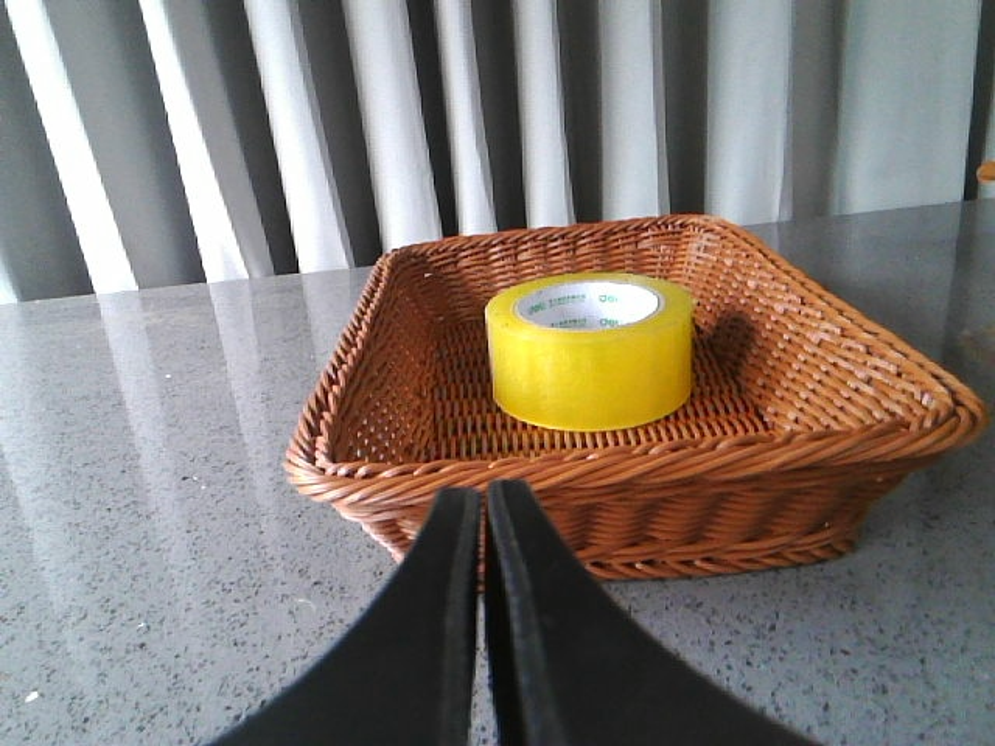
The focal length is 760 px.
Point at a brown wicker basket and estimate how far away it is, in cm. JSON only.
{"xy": [813, 407], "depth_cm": 34.7}
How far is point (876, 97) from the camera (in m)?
0.746
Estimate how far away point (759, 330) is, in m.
0.414
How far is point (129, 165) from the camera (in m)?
0.738
